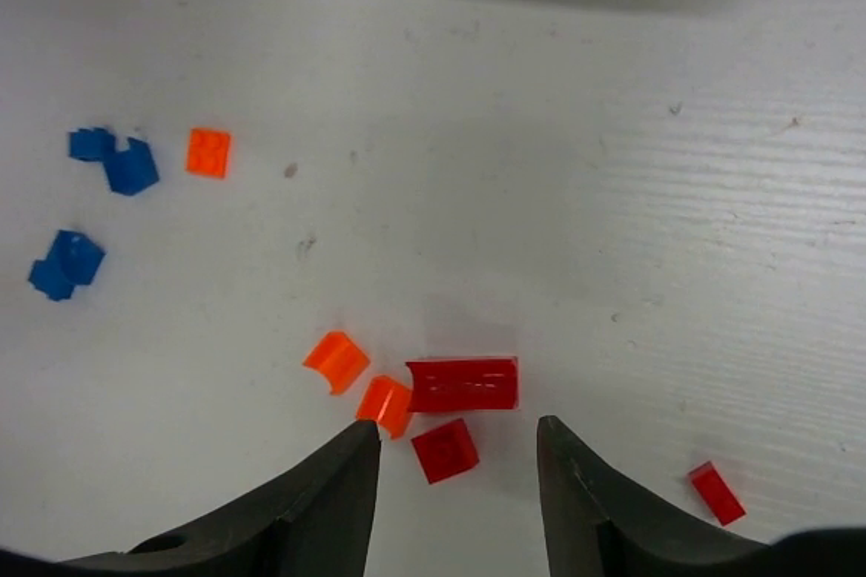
[request] What is the Euclidean distance from the gripper fingertips to the longer red brick located at (461,383)? Use mm.
[reply] 37
[request] What is the Euclidean distance from the gripper fingertips to the orange plate located at (209,153)? Use mm.
[reply] 147
[request] What is the Euclidean distance from the gripper fingertips to the small red brick located at (447,448)? Use mm.
[reply] 39
